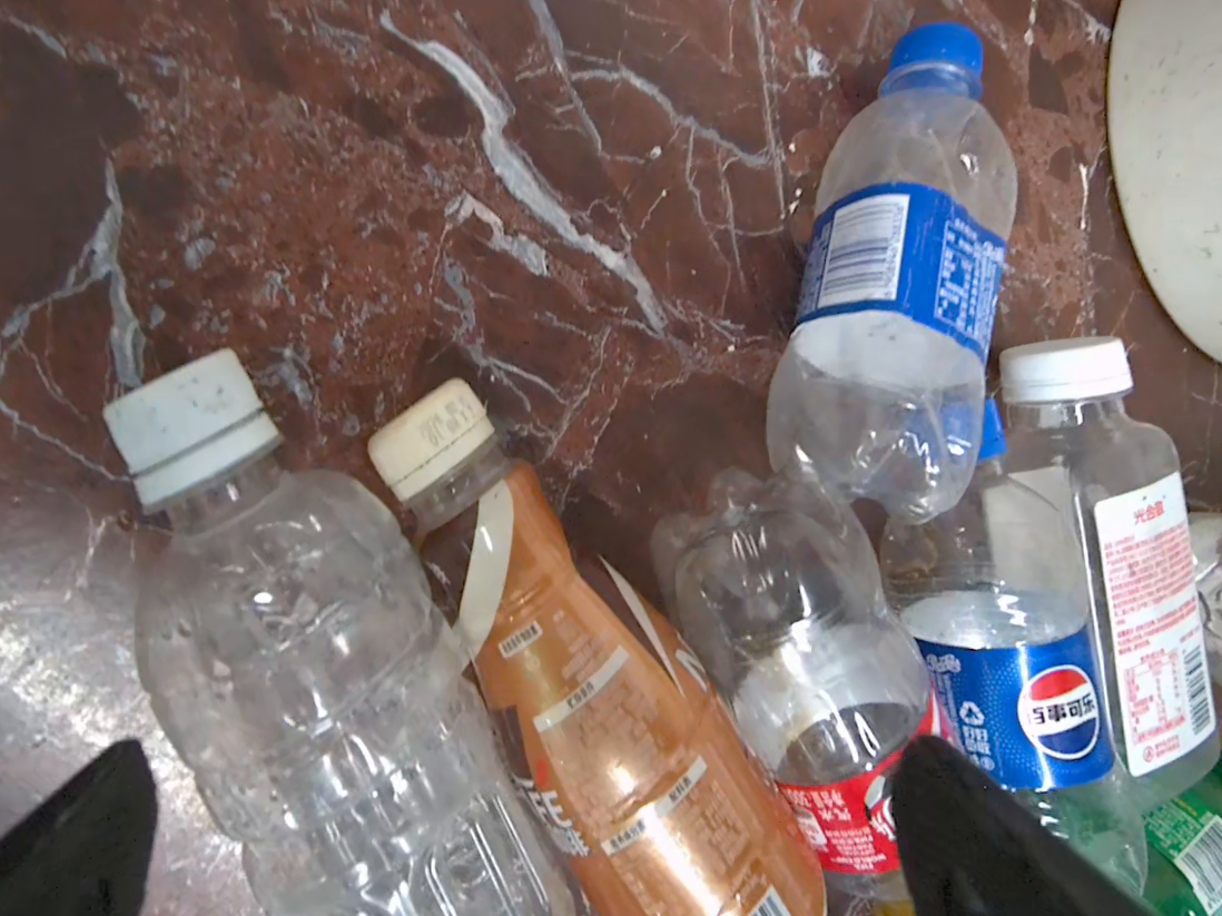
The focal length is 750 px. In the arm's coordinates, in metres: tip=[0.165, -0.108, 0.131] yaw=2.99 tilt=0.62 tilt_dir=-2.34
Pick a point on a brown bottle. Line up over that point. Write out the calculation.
Brown bottle: at (623, 728)
Spot straight below the gripper: (388, 617)
Gap right in the image ≈ 0.059 m
Gap up in the image ≈ -0.033 m
Image right, in the arm's axes = (cos(yaw), sin(yaw)) = (cos(2.99), sin(2.99)) = (-0.989, 0.151)
Image up, in the arm's axes = (-sin(yaw), cos(yaw)) = (-0.151, -0.989)
Move = gap right · image right + gap up · image up = 0.059 · (-0.989, 0.151) + (-0.033) · (-0.151, -0.989) = (-0.053, 0.042) m
Goal = tip + move = (0.165, -0.108) + (-0.053, 0.042) = (0.112, -0.066) m
Distance to move = √((-0.053)² + 0.042²) = 0.068 m
Already lined up (within 0.02 m)? 0.068 ≥ 0.02, so no
